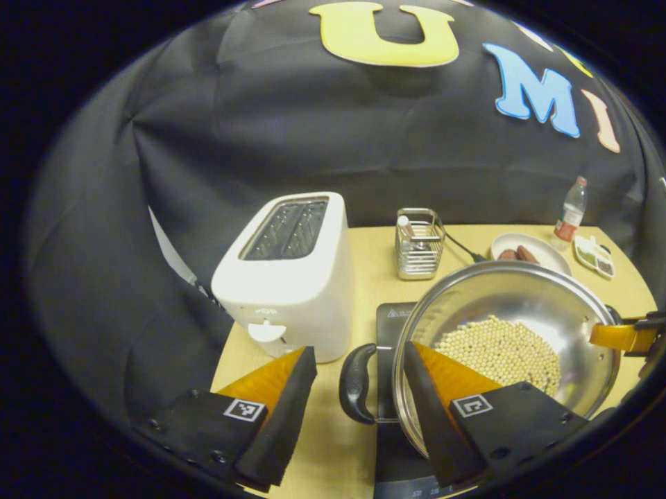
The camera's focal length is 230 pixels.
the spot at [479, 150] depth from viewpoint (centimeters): 43
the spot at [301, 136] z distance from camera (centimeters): 45
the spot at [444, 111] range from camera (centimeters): 38
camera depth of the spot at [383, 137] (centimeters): 44
